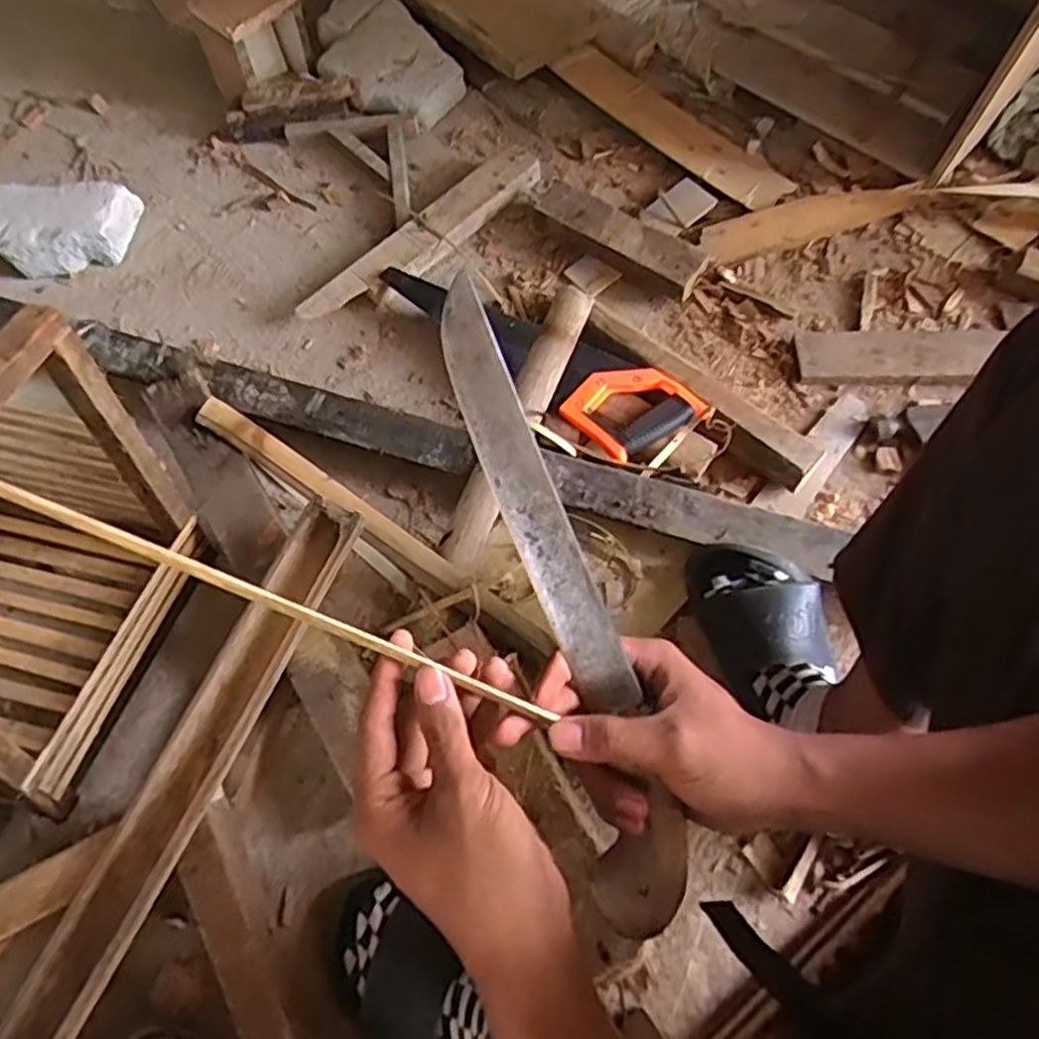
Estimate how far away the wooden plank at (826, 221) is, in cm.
100.2
